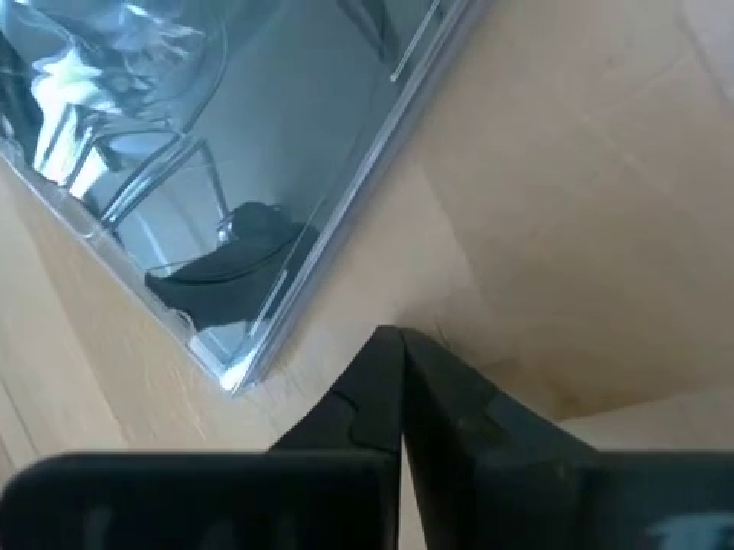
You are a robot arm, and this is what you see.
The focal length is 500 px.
What's the range from the camera to the case at (233, 375)? If something is missing from the image, reply "unknown". Answer: 0.128 m
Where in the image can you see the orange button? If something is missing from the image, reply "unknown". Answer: unknown
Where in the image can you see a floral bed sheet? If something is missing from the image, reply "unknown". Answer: unknown
